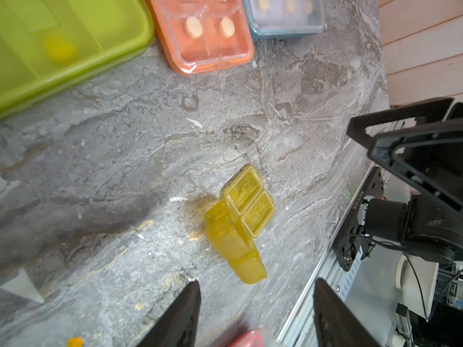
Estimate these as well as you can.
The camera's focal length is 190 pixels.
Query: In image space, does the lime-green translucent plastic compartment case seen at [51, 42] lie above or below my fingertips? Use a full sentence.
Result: The lime-green translucent plastic compartment case seen at [51, 42] appears above the fingertips in the image.
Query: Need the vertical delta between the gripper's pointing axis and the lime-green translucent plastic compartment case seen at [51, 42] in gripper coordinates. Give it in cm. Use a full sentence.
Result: Relative to where the jaws point in the wrist view, the lime-green translucent plastic compartment case seen at [51, 42] is 9.9cm up.
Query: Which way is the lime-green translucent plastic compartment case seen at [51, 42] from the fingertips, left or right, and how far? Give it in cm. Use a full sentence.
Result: The lateral shift required before the jaws line up with the lime-green translucent plastic compartment case seen at [51, 42] is 8.5cm to the left.
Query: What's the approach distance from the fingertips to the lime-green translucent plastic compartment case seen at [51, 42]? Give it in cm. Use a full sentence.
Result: The axial distance from the jaws to the lime-green translucent plastic compartment case seen at [51, 42] is 3.4cm.
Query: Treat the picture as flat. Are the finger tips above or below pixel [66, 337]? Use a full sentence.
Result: In the picture, the finger tips are above pixel [66, 337].
